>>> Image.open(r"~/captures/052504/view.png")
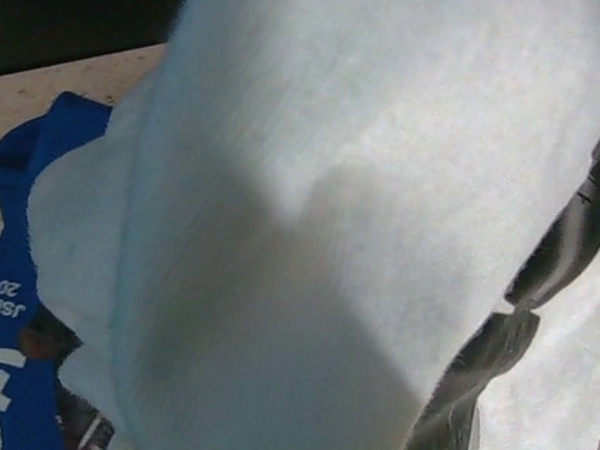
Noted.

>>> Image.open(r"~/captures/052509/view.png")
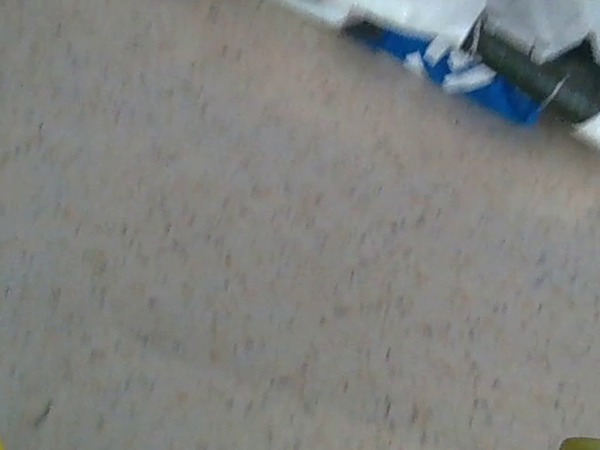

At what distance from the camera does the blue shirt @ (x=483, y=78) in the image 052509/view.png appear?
10.1 inches from the camera.
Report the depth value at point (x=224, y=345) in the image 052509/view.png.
Approximately 7.4 inches.
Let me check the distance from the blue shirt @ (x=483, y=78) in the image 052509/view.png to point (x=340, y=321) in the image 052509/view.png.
Around 5.2 inches.
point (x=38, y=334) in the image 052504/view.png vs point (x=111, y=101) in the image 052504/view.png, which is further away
My answer is point (x=111, y=101) in the image 052504/view.png.
